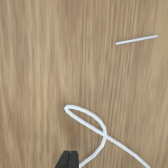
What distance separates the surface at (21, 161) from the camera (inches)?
Estimated at 7 inches.

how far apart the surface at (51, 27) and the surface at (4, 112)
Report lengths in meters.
Roughly 0.11 meters.

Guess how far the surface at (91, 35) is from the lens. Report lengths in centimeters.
Roughly 14 centimeters from the viewpoint.

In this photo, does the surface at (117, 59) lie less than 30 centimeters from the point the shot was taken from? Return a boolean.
True

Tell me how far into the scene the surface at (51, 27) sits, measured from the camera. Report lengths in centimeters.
14 centimeters or so.

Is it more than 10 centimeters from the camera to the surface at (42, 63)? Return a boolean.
True

